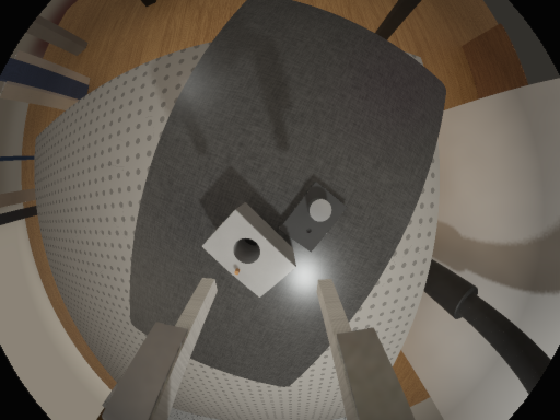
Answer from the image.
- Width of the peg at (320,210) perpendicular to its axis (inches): 1
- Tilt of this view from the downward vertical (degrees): 10
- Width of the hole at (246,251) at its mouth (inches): 1
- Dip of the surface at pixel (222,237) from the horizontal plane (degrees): 0
